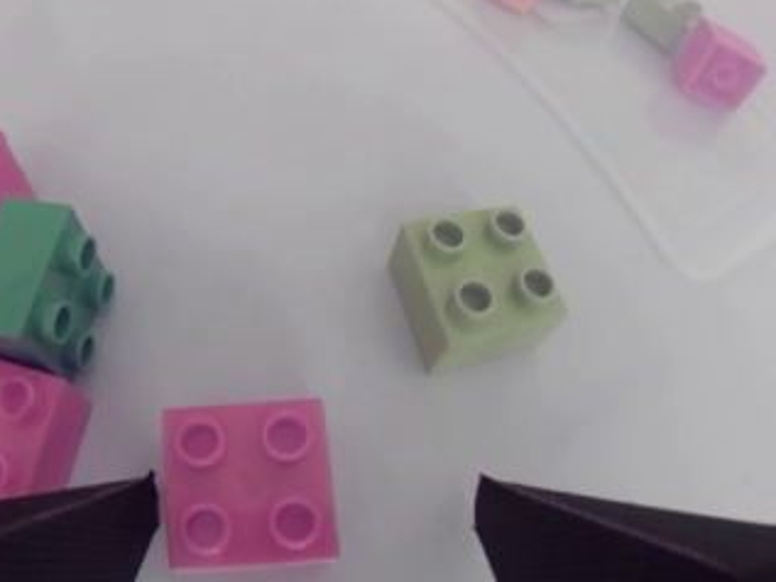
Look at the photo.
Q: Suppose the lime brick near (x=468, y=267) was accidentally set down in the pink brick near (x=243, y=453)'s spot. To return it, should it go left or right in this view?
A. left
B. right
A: B
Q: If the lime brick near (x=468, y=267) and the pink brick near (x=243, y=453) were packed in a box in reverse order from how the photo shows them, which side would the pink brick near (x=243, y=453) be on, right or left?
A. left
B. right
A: B
